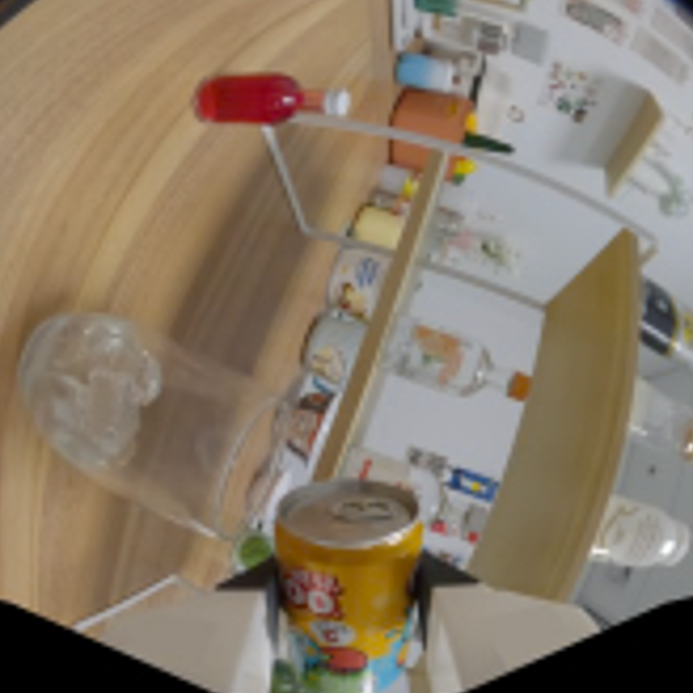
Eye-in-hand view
real distance the point at 107,276 to the point at 357,188 - 53 centimeters
depth at the point at 357,188 - 62 centimeters
the point at 509,204 observed depth - 125 centimeters
the point at 107,276 vs the point at 234,289 nearer - The point at 107,276
